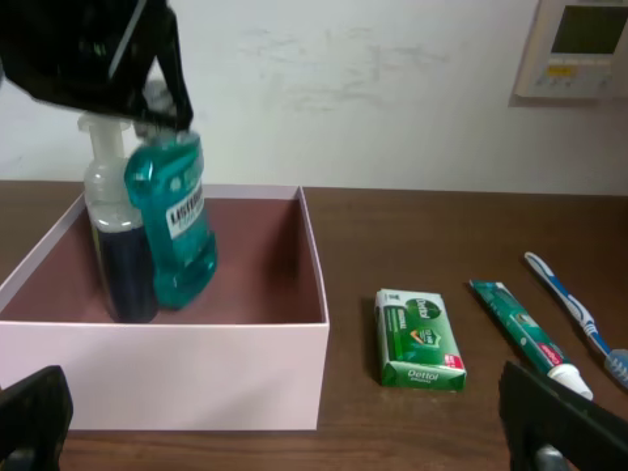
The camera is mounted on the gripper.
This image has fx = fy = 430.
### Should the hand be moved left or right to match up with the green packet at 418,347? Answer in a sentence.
The green packet at 418,347 is positioned to the gripper's right.

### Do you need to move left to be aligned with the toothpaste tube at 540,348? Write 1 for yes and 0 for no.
0

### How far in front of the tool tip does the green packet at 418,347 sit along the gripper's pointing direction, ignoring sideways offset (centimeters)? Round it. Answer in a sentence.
Along where the gripper points, the separation between its tips and the green packet at 418,347 is 18 centimeters.

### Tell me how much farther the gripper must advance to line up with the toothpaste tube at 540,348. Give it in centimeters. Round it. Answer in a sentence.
The remaining forward travel before the fingers are even with the toothpaste tube at 540,348 is 19 centimeters.

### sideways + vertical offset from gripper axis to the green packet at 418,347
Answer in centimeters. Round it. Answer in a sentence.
The sideways and vertical offset from the gripper's axis to the green packet at 418,347 is 10 centimeters right and 13 centimeters down.

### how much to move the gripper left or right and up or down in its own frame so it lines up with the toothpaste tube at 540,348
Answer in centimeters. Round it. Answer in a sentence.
To line the gripper up with the toothpaste tube at 540,348 in its own frame, it should move 20 centimeters right and 14 centimeters down.

